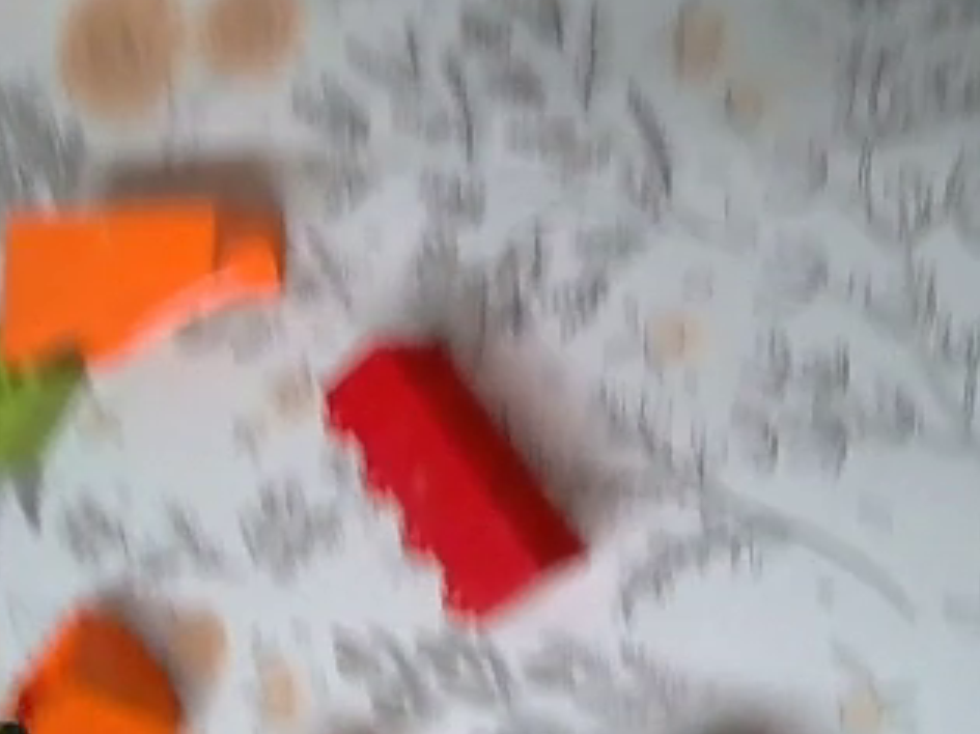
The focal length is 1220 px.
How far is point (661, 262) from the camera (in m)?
0.275
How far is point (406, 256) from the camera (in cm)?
29.8
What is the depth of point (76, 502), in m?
0.328
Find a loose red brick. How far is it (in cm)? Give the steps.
Pixel: (452, 474)
Edge pixels: (361, 352), (525, 587)
Size in the image = sqrt((525 - 361)**2 + (587 - 352)**2) = 287 px
Physical size ~ 6.1 cm
Depth = focal length * physical size / size in the image = 1220 * 6.1 / 287 = 25.9 cm
